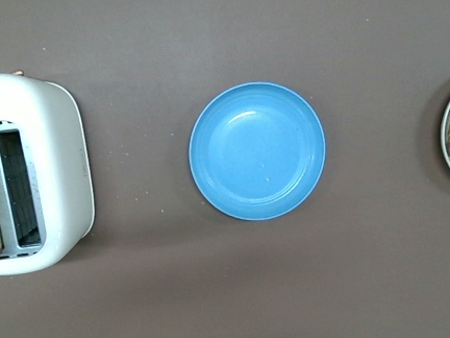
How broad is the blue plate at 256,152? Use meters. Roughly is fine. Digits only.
0.20
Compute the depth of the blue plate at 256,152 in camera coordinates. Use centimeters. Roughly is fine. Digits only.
60
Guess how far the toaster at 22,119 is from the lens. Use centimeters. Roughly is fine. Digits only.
43
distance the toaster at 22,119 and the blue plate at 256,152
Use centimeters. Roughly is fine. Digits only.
33
